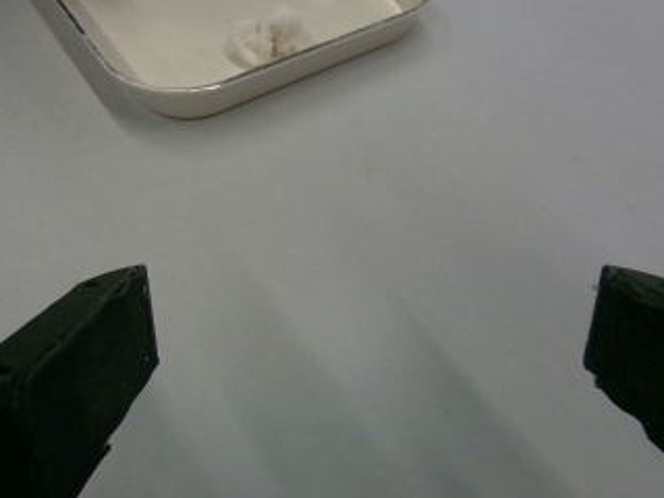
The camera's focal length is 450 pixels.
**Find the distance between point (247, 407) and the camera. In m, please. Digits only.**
0.119

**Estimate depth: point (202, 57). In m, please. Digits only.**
0.185

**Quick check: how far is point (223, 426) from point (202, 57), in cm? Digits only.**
14.5

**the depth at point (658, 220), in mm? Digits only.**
172

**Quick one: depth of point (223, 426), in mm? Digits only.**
115

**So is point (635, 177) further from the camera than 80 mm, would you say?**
Yes

